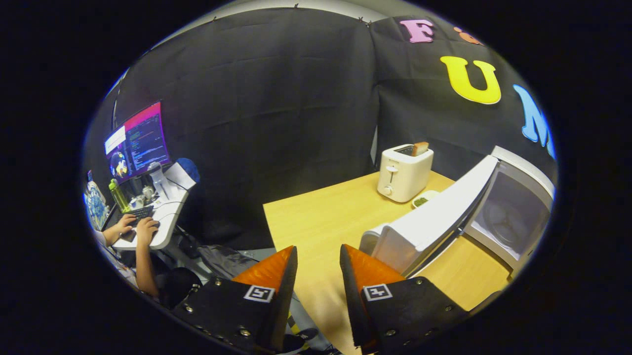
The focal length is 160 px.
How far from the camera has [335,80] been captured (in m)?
0.694

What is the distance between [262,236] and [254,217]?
0.210 meters

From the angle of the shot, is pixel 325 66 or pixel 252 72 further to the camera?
pixel 325 66

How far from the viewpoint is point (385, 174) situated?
489 mm

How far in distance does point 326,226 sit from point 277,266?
34.1 centimetres

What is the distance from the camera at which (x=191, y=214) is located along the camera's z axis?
2.471ft

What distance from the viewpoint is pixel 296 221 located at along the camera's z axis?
0.463m

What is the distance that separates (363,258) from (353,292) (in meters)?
0.044

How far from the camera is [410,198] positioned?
0.494 meters

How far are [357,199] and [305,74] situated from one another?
0.727m

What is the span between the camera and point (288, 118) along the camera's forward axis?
0.729 meters

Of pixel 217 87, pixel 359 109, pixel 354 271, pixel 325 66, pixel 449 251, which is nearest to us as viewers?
pixel 354 271

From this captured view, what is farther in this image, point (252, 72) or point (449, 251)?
point (252, 72)

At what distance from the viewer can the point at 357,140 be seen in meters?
0.940

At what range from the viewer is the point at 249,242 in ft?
3.330

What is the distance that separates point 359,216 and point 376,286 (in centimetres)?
40.2

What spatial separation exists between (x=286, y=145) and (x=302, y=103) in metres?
0.260

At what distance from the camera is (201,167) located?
671 millimetres

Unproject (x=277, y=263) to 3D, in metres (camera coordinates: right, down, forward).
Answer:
(-0.034, 0.071, 0.109)

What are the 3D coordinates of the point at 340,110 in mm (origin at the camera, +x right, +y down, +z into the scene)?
(111, -465, 800)

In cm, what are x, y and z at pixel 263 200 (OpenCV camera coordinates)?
(-33.6, 11.5, 90.5)

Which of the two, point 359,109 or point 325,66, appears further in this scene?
point 359,109

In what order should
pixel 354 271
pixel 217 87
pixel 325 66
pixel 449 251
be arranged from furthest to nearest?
pixel 325 66 → pixel 217 87 → pixel 449 251 → pixel 354 271
